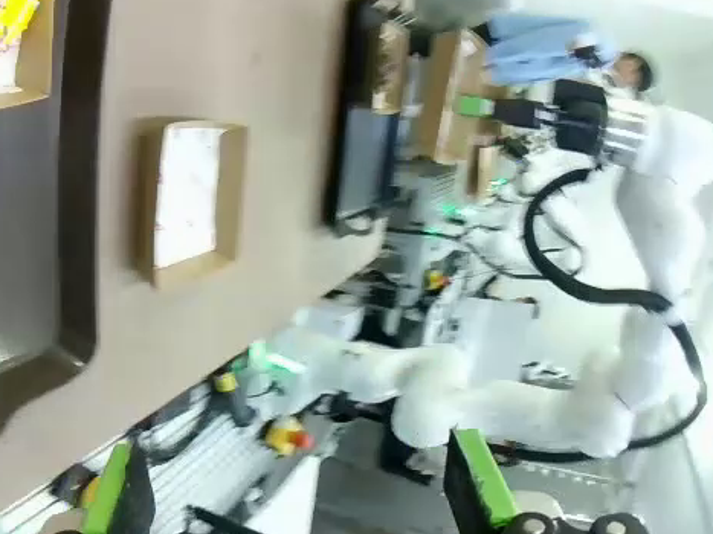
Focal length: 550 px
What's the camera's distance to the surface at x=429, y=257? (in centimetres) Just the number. 282.9
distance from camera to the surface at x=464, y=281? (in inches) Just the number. 122.5
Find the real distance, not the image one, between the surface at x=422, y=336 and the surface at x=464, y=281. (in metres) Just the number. 0.473
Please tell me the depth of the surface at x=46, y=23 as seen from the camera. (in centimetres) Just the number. 26.9
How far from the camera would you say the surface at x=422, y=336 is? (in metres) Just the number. 2.845
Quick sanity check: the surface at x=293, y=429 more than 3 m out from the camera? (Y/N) N.
